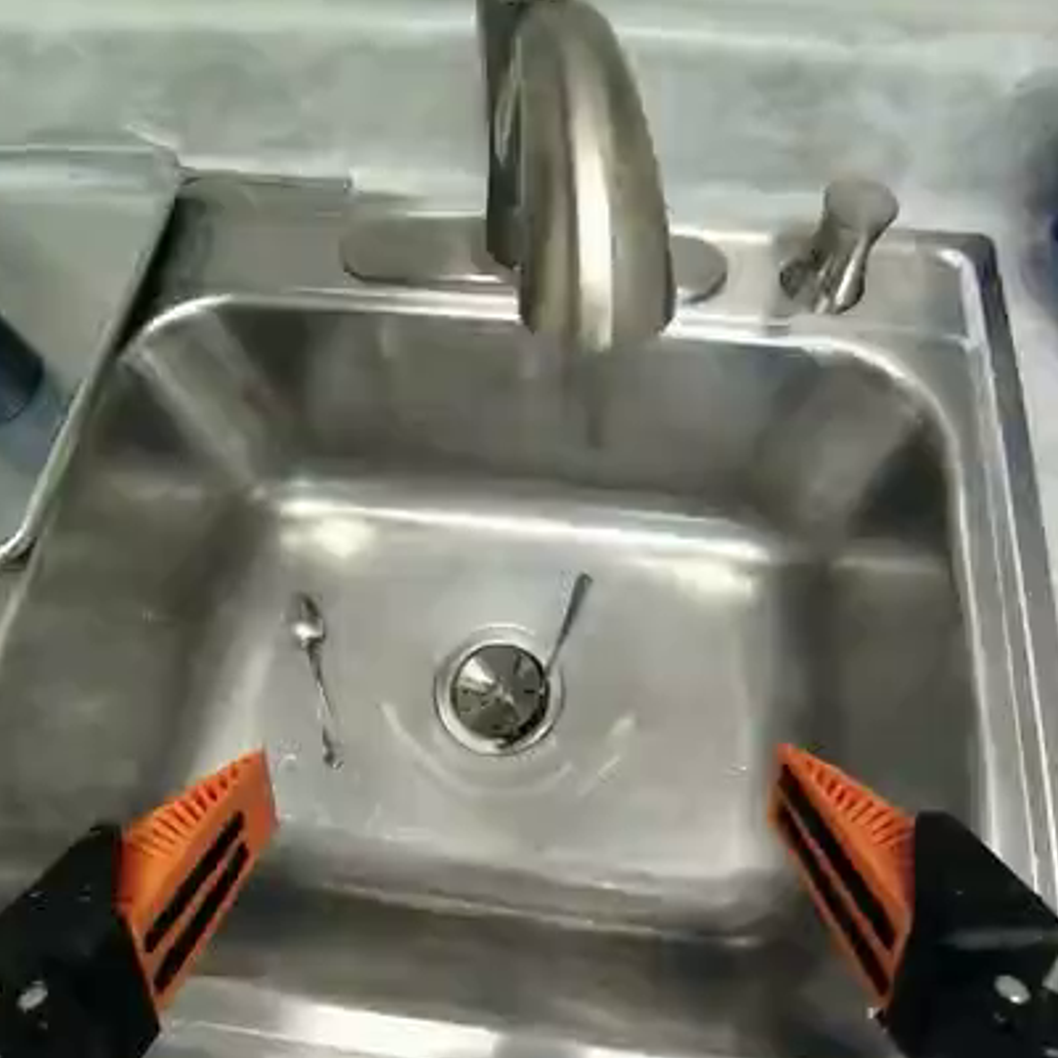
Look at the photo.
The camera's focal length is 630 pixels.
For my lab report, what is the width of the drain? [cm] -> 10.2 centimetres.
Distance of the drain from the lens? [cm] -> 53.6 centimetres.
